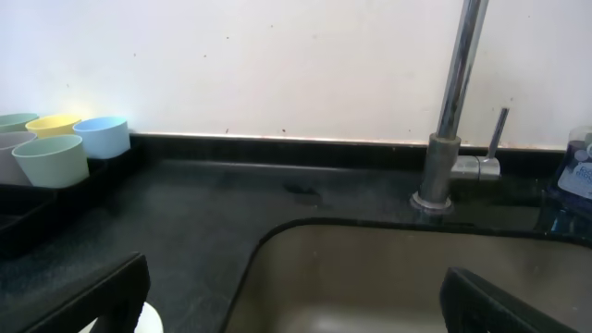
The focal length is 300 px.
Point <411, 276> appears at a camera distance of 40.4cm.
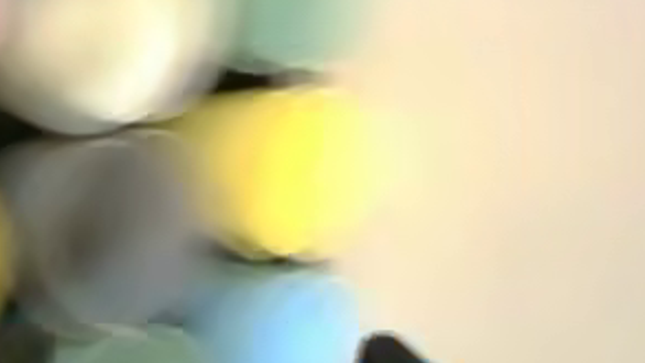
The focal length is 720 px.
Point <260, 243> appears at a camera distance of 36.1cm.
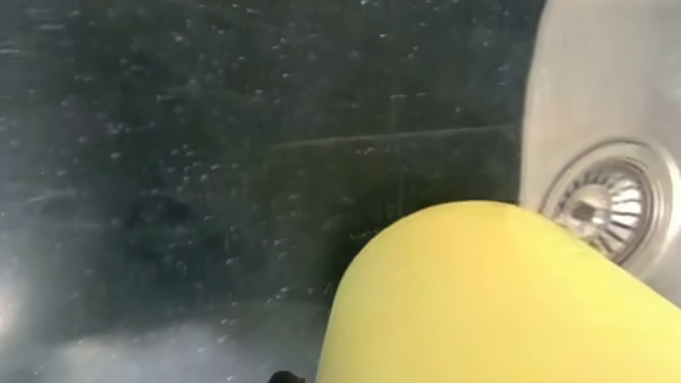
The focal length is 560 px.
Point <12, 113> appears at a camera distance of 9.9cm.
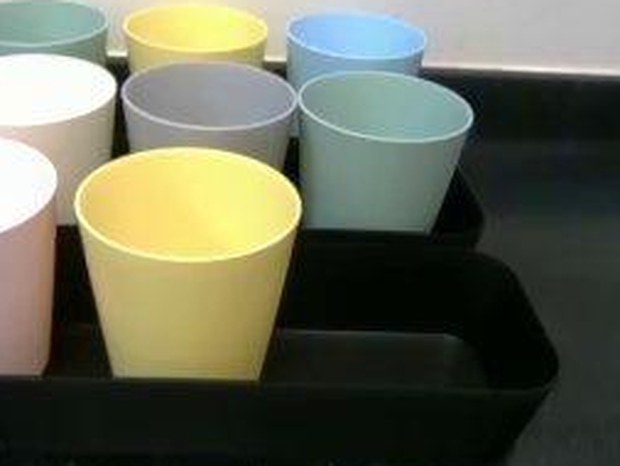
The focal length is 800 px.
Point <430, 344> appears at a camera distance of 34.9cm.
